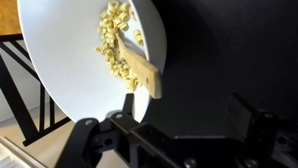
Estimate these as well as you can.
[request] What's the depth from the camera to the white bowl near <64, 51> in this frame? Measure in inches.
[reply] About 14.7 inches
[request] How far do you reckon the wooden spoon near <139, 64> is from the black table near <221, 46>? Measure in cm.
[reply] About 17.8 centimeters
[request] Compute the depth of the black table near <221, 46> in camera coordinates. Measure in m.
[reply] About 0.295 meters
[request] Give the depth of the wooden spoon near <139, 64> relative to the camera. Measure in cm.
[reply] About 18.5 centimeters
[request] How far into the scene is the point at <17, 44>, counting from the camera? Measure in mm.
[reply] About 702 millimeters
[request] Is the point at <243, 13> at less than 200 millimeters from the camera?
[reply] No
